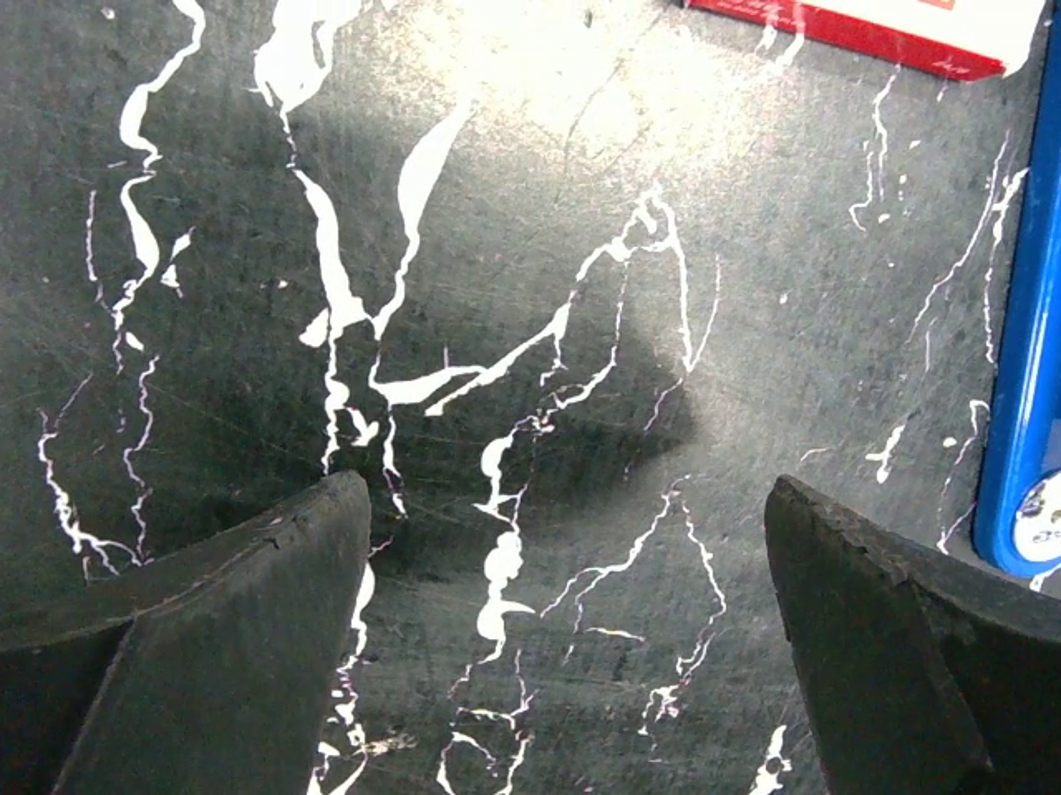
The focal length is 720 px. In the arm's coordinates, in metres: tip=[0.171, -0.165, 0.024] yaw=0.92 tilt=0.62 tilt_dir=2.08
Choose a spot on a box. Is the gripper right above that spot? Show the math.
Box: pixel (962, 40)
Going straight down, the gripper lands at: (550, 468)
Gap right in the image ≈ 0.077 m
Gap up in the image ≈ 0.087 m
Image right, in the arm's axes = (cos(yaw), sin(yaw)) = (cos(0.92), sin(0.92)) = (0.606, 0.796)
Image up, in the arm's axes = (-sin(yaw), cos(yaw)) = (-0.796, 0.606)
Move = gap right * image right + gap up * image up = 0.077 * (0.606, 0.796) + 0.087 * (-0.796, 0.606) = (-0.023, 0.114) m
Goal = tip + move = (0.171, -0.165) + (-0.023, 0.114) = (0.148, -0.051) m
Length of the move = sqrt((-0.023)^2 + 0.114^2) = 0.116 m
Lined up (within 0.02 m)? 0.116 >= 0.02, so no
